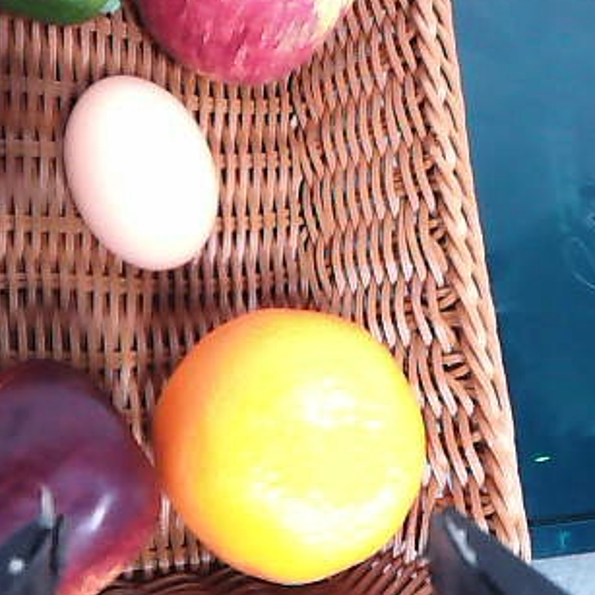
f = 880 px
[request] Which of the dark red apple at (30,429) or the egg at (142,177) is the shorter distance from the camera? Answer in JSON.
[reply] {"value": "dark red apple"}
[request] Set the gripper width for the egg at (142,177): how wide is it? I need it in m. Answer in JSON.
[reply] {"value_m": 0.042}
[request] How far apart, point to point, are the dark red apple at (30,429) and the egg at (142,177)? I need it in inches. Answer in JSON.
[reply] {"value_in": 3.3}
